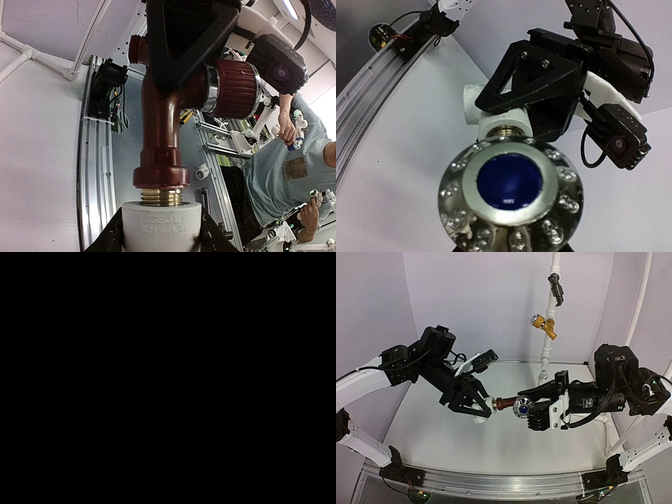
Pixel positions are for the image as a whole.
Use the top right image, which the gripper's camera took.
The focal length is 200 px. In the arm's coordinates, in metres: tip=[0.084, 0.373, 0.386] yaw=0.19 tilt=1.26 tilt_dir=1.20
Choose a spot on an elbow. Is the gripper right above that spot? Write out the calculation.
Elbow: at (501, 120)
Where the gripper would land: (349, 190)
Gap right in the image ≈ -0.003 m
Gap up in the image ≈ 0.057 m
Image right, in the arm's axes = (cos(yaw), sin(yaw)) = (cos(0.19), sin(0.19)) = (0.982, 0.189)
Image up, in the arm's axes = (-sin(yaw), cos(yaw)) = (-0.189, 0.982)
Move = gap right * image right + gap up * image up = -0.003 * (0.982, 0.189) + 0.057 * (-0.189, 0.982) = (-0.014, 0.055) m
Target = tip + move = (0.084, 0.373) + (-0.014, 0.055) = (0.070, 0.428) m
Length of the move = sqrt((-0.014)^2 + 0.055^2) = 0.057 m
Lined up (within 0.02 m)? 0.057 >= 0.02, so no
